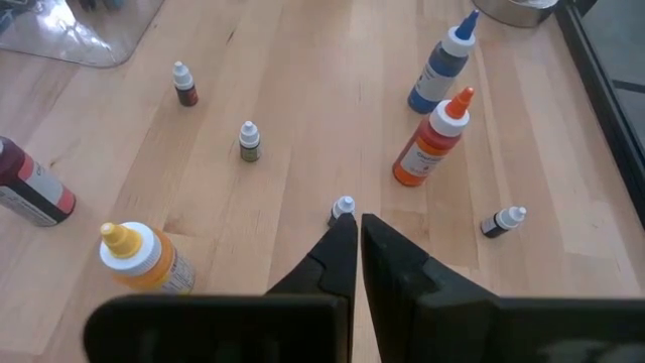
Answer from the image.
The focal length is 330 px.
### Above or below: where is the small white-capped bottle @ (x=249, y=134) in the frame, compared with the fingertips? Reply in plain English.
In the frame, the small white-capped bottle @ (x=249, y=134) is above the fingertips.

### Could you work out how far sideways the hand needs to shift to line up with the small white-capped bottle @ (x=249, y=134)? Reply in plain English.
Something like 7.4 centimetres to the left.

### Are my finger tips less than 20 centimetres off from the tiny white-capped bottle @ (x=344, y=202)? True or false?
True.

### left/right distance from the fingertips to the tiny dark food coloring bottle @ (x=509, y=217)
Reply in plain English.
15.3 centimetres to the right or so.

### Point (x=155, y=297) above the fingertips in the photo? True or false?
False.

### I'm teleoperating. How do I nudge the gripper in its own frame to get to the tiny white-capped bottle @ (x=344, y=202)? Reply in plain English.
Go 0.7 centimetres to the right, 5.4 centimetres down and 14.5 centimetres forward.

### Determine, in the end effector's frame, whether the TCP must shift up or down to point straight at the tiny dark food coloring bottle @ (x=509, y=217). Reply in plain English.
It's down in the gripper's frame.

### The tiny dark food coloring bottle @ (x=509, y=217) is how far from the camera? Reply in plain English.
28.5 centimetres or so.

